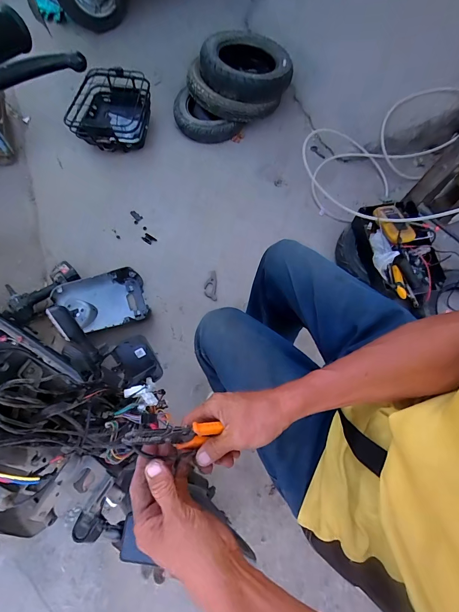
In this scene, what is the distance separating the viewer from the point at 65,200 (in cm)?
121.3

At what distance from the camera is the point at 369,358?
0.369 metres

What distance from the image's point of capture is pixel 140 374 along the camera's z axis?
21.80 inches

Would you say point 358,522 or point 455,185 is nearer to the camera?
point 358,522

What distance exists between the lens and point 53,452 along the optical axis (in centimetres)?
42.1

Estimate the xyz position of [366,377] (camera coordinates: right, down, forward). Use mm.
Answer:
(159, 84, 363)

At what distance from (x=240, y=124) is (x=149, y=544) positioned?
1359 millimetres

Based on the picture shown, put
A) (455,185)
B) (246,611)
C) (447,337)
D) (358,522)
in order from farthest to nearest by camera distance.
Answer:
1. (455,185)
2. (358,522)
3. (447,337)
4. (246,611)

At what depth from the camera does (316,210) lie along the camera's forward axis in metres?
1.264

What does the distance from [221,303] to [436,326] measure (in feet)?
2.636

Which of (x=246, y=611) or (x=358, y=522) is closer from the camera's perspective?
(x=246, y=611)

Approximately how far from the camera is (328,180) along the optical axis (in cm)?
130.6

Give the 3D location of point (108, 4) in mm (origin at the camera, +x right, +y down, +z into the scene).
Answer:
(-508, -1263, 1310)

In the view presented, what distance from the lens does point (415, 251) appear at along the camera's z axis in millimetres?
1025

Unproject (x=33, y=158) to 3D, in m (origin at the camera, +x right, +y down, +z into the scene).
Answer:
(-0.779, -0.588, 1.243)

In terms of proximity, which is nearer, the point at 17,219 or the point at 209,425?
the point at 209,425

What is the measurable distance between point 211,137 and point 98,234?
60.1cm

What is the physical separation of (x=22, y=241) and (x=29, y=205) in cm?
14.9

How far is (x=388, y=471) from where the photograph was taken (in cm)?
33.7

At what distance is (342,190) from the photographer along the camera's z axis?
1.319 m

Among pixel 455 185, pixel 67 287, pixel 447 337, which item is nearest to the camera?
pixel 447 337

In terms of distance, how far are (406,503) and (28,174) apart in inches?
59.78

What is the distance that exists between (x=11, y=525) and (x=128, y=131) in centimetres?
122.9
